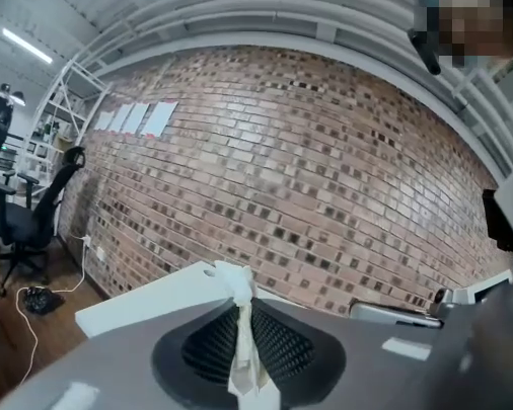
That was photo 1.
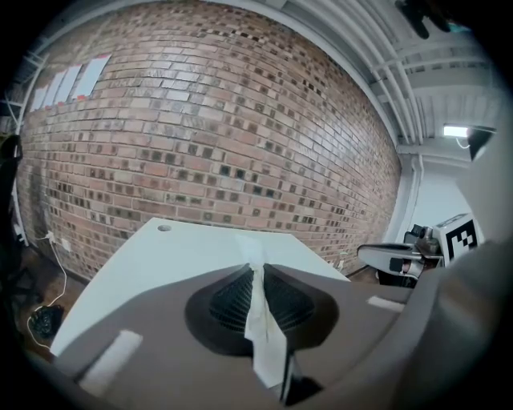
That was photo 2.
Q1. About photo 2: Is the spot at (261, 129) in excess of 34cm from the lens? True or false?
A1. True.

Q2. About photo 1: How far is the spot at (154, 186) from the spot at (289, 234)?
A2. Around 83.6cm.

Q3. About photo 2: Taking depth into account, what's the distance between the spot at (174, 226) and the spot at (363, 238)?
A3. Around 208.7cm.

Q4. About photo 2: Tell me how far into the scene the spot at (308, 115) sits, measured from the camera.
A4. Around 62.1cm.

